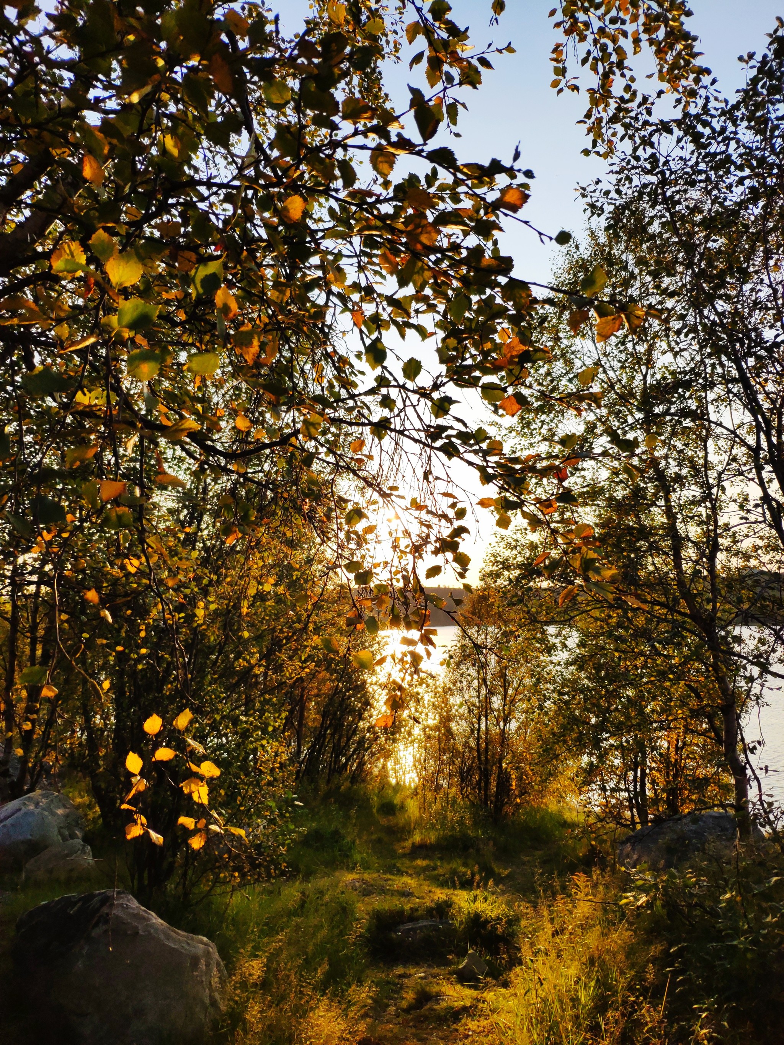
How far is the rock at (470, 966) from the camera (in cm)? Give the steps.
Opposite edges: (477, 953), (460, 980)
Actual size ≈ 31.1 cm
Apparent size = √((477 − 460)² + (980 − 953)²) = 32 px
Focal length ≈ 600 px
Depth = focal length × actual size / apparent size = 600 × 31.1 / 32 = 583.1 cm
